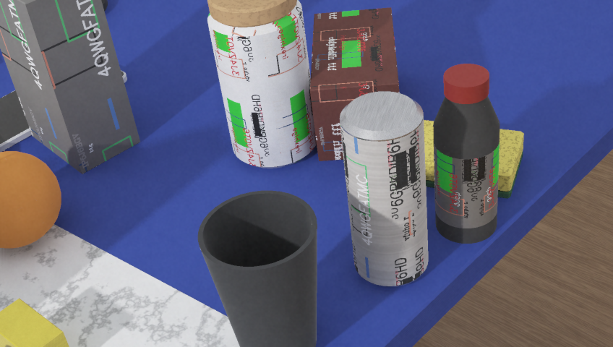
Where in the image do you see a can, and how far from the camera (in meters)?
(386, 186), 0.552 meters

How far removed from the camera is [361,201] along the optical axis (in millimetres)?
567

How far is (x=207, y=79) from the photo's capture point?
86.8cm

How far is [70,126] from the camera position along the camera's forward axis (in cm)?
73.2

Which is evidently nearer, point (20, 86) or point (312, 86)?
point (312, 86)

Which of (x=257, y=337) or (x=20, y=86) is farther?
(x=20, y=86)

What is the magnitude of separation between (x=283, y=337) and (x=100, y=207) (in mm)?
251

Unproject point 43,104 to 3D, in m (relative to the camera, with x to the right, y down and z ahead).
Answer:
(-0.226, -0.059, 0.747)

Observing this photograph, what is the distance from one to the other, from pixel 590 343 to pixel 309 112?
3.011 feet

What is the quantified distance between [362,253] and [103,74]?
0.286 meters

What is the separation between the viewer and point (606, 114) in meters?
0.746

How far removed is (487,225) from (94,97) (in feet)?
1.129

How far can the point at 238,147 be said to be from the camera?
0.734 metres

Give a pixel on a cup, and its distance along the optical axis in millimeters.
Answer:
[269, 289], 505 millimeters

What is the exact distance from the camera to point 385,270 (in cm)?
59.7

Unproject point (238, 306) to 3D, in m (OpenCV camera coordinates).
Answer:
(-0.040, 0.079, 0.520)

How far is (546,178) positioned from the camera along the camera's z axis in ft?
2.253

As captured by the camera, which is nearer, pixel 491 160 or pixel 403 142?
pixel 403 142

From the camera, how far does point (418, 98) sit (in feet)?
2.617
